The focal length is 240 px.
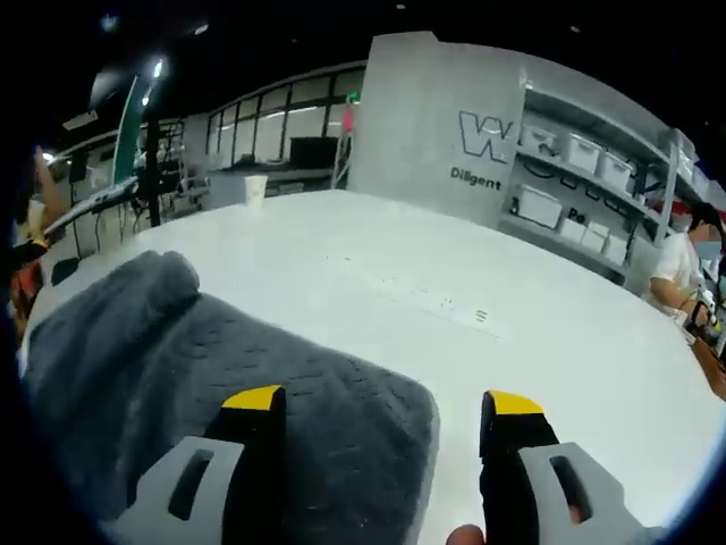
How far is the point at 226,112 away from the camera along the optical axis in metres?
4.029

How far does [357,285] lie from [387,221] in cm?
33.4

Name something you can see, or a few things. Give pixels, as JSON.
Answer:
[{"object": "towel", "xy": [170, 375]}]

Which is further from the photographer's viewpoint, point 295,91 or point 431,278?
point 295,91

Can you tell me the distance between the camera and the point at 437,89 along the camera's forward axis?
184.9cm

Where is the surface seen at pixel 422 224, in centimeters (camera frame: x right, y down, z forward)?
(12.3, -15.7, 61.5)

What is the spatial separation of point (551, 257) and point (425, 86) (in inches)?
90.55

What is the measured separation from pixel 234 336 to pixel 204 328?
3.4cm

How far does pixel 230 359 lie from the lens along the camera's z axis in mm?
154

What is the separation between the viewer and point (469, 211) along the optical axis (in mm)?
2289

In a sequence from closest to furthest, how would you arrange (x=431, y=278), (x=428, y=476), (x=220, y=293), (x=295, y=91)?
(x=428, y=476) → (x=220, y=293) → (x=431, y=278) → (x=295, y=91)

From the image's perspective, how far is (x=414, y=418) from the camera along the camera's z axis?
13.9cm

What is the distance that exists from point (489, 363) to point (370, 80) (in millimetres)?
2964

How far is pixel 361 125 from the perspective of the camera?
7.448ft

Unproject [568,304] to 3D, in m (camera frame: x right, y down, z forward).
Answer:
(0.350, 0.039, 0.331)

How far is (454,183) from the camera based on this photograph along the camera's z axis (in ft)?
7.360

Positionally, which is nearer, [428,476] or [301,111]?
[428,476]

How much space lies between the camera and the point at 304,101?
3.044 metres
